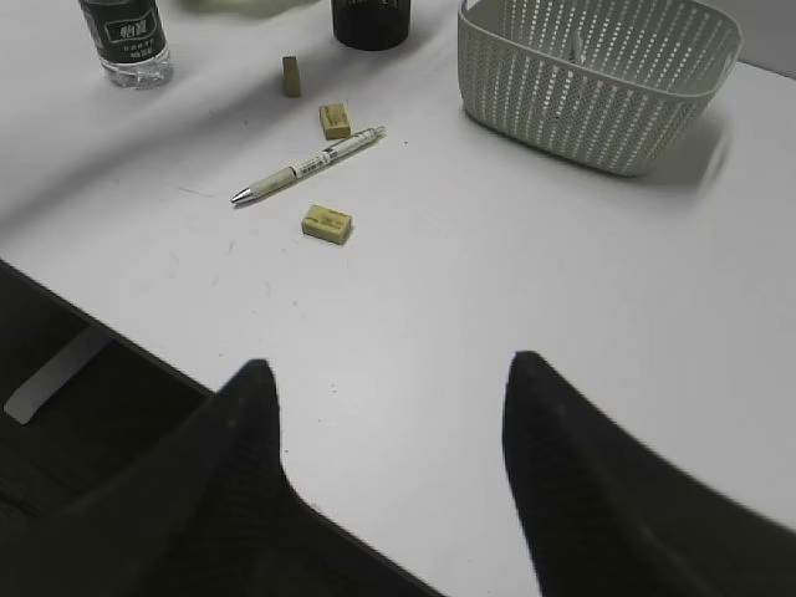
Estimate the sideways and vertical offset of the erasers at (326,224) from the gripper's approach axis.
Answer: left 43mm, down 75mm
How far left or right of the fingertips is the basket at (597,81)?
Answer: right 151mm
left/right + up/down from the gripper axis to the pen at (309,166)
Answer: left 60mm, down 47mm
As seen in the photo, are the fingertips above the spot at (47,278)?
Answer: no
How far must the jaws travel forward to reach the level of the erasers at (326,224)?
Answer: 317mm
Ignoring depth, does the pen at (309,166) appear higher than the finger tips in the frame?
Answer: yes
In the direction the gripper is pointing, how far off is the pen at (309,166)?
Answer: 376mm
